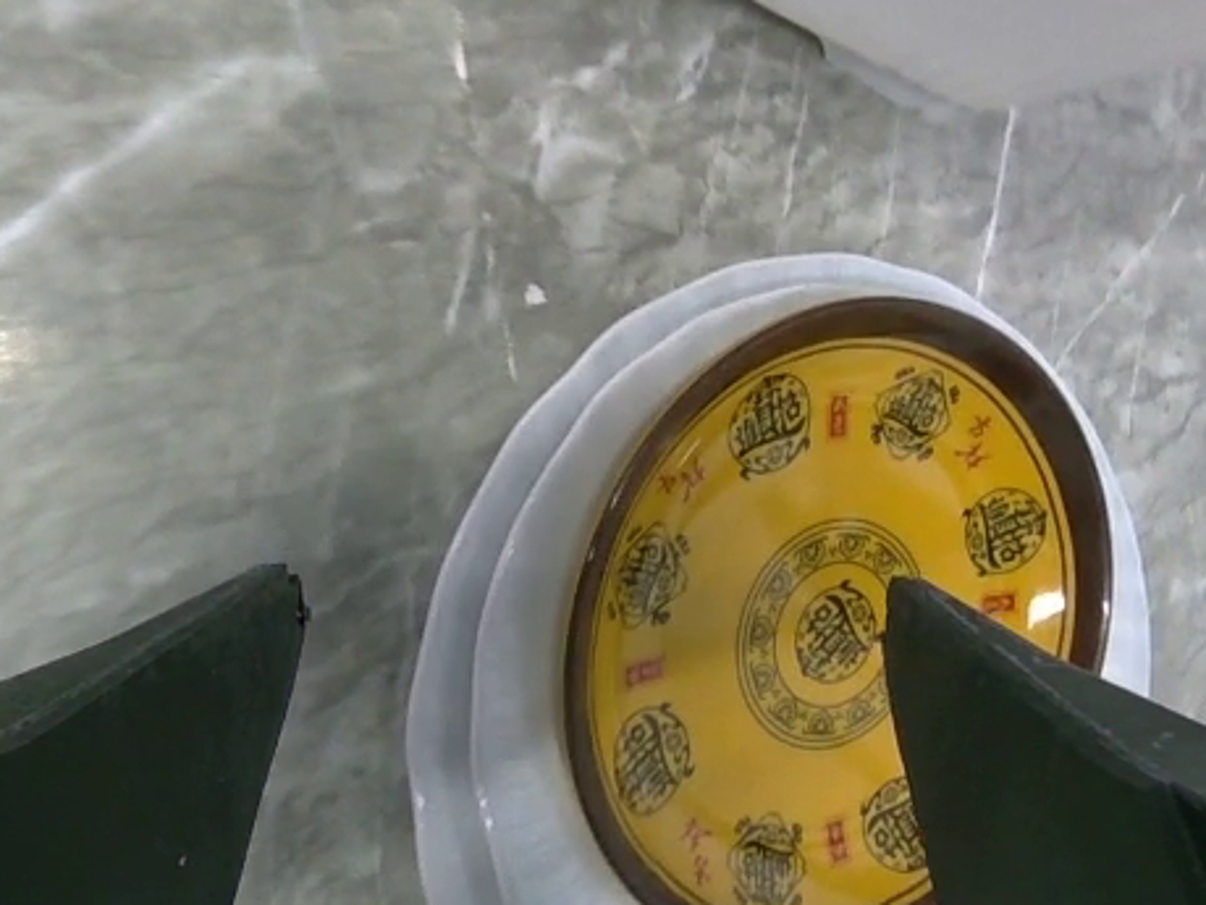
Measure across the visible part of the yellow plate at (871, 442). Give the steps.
Real size ≈ 14.7 cm
Edge pixels: (643, 898), (1005, 342)
Size in the image = √((1005 - 643)² + (898 - 342)²) = 663 px
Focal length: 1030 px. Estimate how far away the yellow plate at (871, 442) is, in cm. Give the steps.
Depth = focal length × real size / size in the image = 1030 × 14.7 / 663 = 22.8 cm
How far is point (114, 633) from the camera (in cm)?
20.6
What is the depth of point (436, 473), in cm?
23.6
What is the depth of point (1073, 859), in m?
0.085
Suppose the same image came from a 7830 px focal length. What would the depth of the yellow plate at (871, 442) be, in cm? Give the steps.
Depth = focal length × real size / size in the image = 7830 × 14.7 / 663 = 173.6 cm
